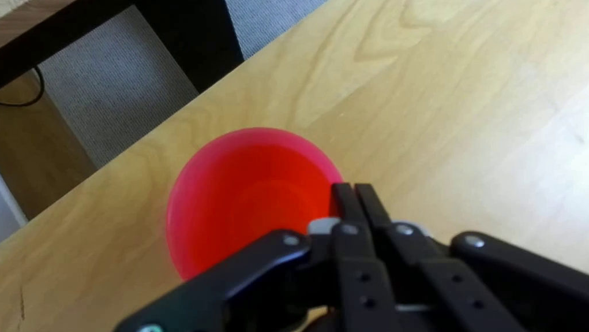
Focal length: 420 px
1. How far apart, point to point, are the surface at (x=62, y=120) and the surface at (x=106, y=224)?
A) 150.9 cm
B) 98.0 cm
B
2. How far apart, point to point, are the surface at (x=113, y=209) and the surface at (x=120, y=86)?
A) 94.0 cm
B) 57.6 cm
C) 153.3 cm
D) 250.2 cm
A
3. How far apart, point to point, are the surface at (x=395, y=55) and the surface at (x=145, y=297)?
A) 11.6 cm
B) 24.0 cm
B
